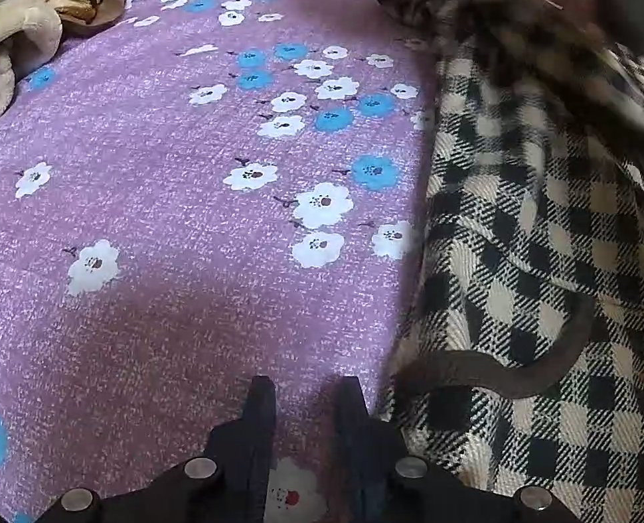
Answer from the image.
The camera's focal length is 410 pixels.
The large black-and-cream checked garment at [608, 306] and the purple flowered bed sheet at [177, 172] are 0.197 meters apart.
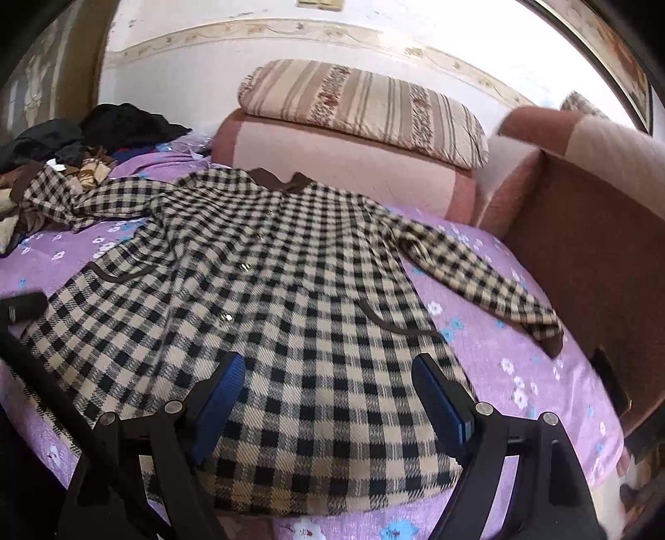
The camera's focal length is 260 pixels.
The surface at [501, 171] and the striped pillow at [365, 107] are 0.454 meters apart.
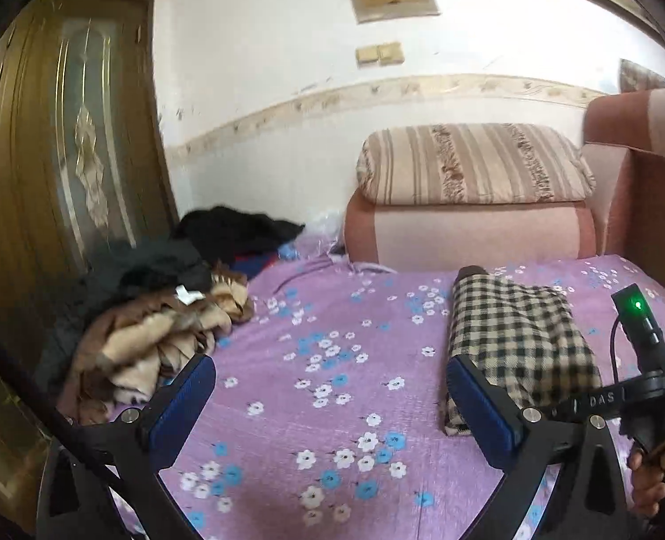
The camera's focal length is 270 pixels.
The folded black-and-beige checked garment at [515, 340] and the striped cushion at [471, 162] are 0.534 meters apart.
